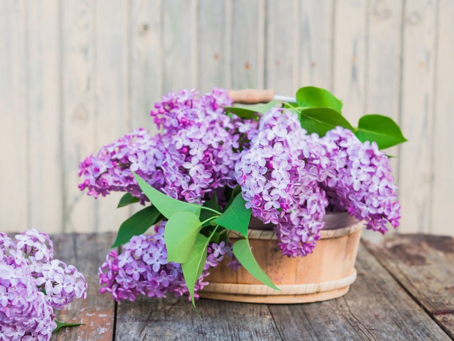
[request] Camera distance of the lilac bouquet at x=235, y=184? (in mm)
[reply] 913 millimeters
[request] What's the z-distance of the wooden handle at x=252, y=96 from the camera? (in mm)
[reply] 1031 millimeters
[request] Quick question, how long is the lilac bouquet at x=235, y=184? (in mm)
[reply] 355 millimeters
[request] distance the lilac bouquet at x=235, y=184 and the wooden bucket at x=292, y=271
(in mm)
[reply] 120 millimeters
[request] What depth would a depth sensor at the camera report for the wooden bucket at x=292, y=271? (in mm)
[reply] 929 millimeters
